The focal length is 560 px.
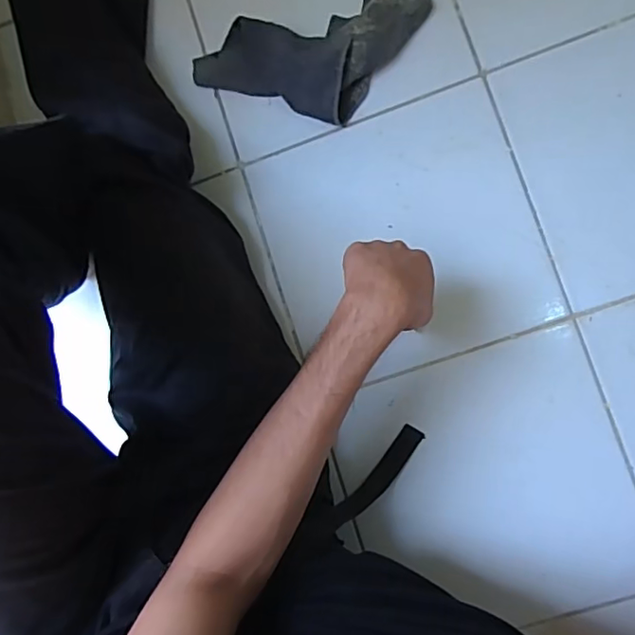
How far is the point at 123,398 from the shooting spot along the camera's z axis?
1.789ft

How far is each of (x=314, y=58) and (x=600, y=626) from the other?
0.693 m

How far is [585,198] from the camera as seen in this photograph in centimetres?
64.1

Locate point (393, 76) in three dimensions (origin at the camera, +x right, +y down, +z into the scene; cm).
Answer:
(9.1, -27.7, 69.7)

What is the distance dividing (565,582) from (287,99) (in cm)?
63.0

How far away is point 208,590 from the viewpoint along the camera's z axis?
14.67 inches

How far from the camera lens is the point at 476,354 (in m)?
0.621

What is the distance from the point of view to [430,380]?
622 mm

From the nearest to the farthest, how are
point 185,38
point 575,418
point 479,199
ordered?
point 575,418
point 479,199
point 185,38

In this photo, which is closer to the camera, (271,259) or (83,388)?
(83,388)

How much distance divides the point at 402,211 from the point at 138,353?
0.338 m

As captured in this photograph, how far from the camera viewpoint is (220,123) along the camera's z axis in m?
0.721

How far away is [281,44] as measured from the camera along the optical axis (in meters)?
0.682

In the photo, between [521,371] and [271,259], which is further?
[271,259]

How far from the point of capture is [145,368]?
22.25 inches

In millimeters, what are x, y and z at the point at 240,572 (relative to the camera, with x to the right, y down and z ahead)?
(-57, 189, 391)

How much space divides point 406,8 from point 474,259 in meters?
0.292

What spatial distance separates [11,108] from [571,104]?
2.270 feet

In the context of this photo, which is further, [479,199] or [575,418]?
[479,199]

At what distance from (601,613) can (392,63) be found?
0.660 metres

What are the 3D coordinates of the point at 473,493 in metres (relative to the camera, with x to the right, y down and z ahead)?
(0.174, 0.197, 0.598)

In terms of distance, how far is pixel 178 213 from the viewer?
0.596 meters

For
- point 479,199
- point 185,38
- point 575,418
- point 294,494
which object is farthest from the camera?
point 185,38
